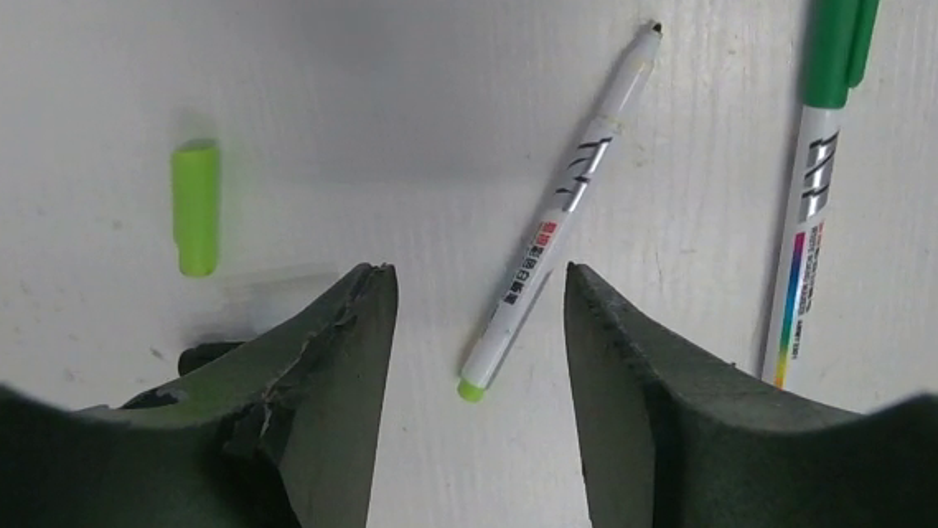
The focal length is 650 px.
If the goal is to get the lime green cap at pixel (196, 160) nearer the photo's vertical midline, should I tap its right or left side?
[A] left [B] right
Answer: [A] left
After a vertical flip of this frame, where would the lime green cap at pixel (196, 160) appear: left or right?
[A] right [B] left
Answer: [B] left
